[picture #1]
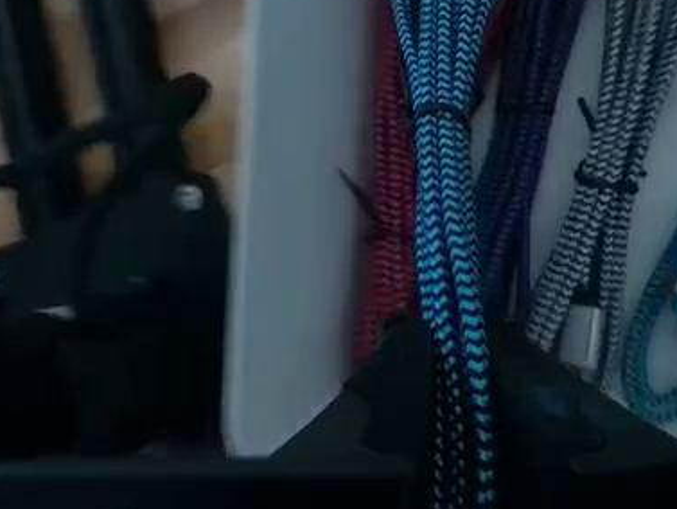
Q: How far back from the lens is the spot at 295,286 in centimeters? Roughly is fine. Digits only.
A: 16
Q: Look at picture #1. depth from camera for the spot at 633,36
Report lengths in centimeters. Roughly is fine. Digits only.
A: 15
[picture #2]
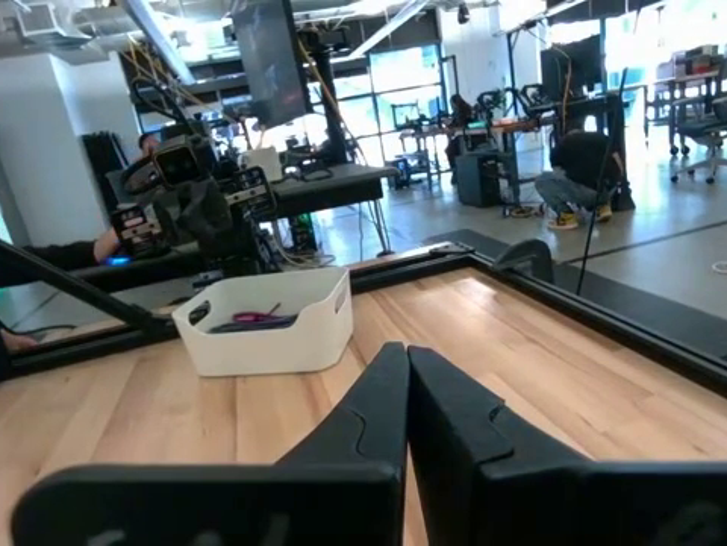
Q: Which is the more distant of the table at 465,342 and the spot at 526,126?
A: spot at 526,126
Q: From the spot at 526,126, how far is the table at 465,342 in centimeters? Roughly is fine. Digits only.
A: 434
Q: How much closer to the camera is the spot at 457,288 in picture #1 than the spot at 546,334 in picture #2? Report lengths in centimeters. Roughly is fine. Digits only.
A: 45
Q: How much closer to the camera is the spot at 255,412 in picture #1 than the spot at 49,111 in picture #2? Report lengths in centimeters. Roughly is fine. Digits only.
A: 472
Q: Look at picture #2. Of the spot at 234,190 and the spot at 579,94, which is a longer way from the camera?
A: spot at 579,94
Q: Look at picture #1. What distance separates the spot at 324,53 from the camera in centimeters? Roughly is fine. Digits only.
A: 16
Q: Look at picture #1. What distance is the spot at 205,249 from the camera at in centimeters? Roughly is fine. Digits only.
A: 21
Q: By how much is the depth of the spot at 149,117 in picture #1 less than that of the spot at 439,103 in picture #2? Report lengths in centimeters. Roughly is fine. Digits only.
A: 489
